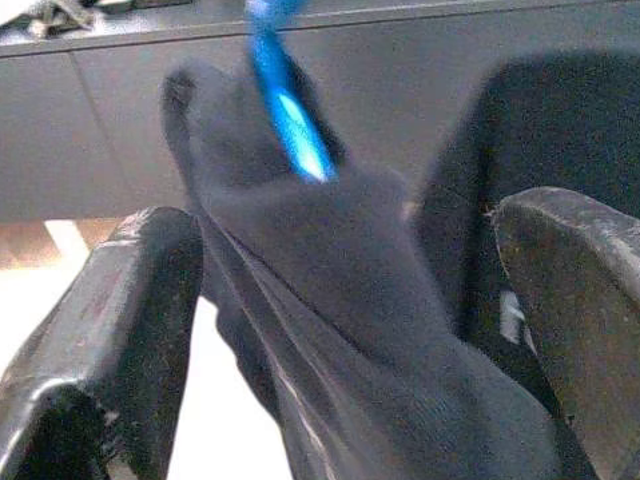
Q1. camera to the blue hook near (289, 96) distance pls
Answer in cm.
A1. 12.4

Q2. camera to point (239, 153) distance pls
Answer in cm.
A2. 13.2

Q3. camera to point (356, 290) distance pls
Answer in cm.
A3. 10.3

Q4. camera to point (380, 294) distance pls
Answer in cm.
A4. 10.4

